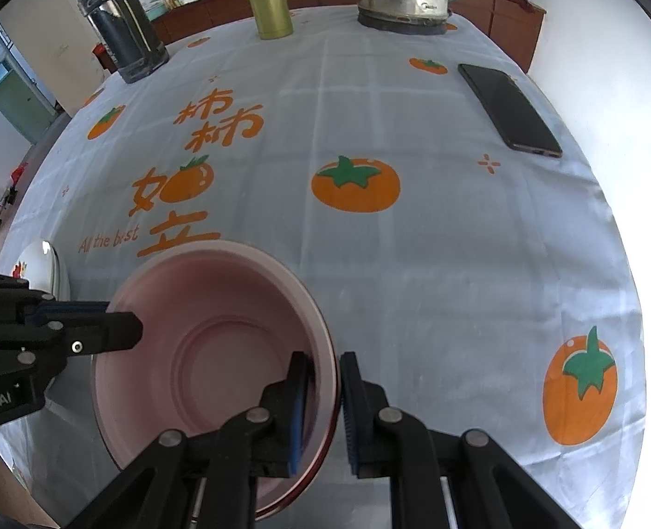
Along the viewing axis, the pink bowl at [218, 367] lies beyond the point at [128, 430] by 4.6 centimeters.
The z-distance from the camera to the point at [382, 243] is 17.9 centimeters.
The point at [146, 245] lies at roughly 20.4 centimeters from the camera.
